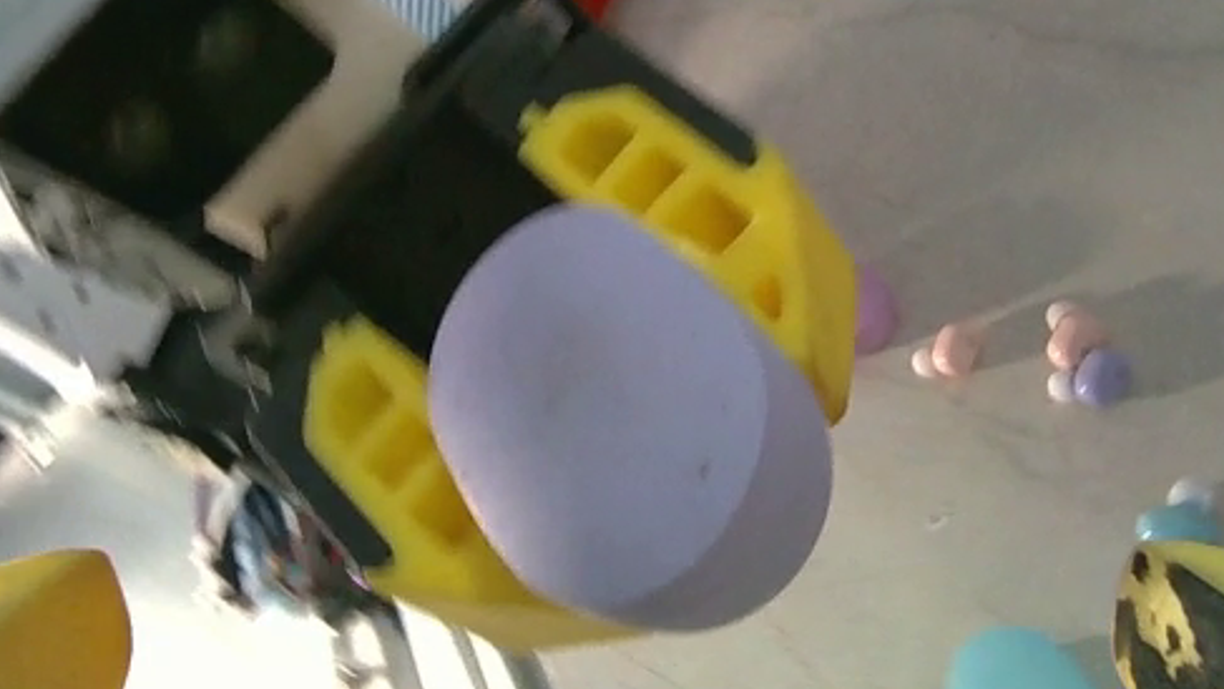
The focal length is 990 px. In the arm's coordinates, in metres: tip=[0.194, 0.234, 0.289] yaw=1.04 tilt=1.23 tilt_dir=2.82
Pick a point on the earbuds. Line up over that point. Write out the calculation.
Earbuds: pixel (1081, 355)
Spot straight below the gripper: (668, 630)
Offset right in the image ≈ 0.039 m
Offset up in the image ≈ 0.164 m
Image right, in the arm's axes = (cos(yaw), sin(yaw)) = (cos(1.04), sin(1.04)) = (0.506, 0.862)
Image up, in the arm's axes = (-sin(yaw), cos(yaw)) = (-0.862, 0.506)
Move = offset right × image right + offset up × image up = 0.039 × (0.506, 0.862) + 0.164 × (-0.862, 0.506) = (-0.122, 0.117) m
Goal = tip + move = (0.194, 0.234) + (-0.122, 0.117) = (0.072, 0.351) m
Length of the move = √((-0.122)² + 0.117²) = 0.169 m
Lined up before the move (within 0.02 m)? 0.169 ≥ 0.02, so no
